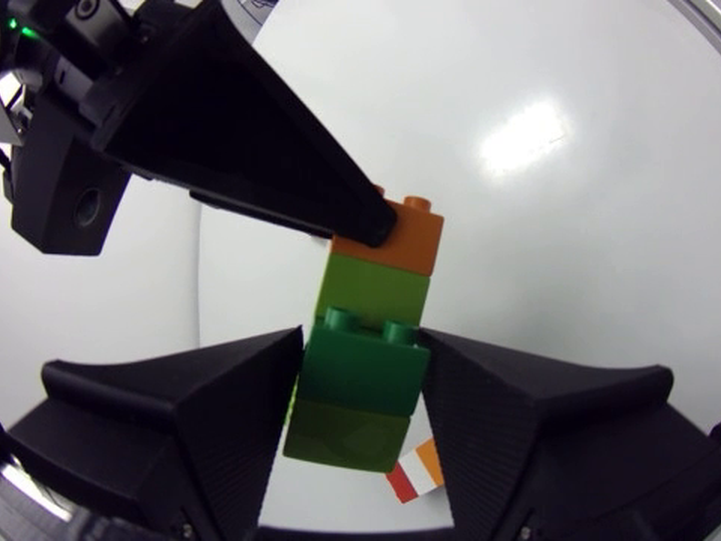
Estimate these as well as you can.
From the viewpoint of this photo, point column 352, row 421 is 83 mm away.
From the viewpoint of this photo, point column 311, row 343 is 83 mm away.
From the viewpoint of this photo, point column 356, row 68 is 347 mm away.
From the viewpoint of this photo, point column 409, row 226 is 98 mm away.
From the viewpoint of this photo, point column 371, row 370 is 83 mm away.
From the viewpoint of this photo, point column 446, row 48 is 250 mm away.
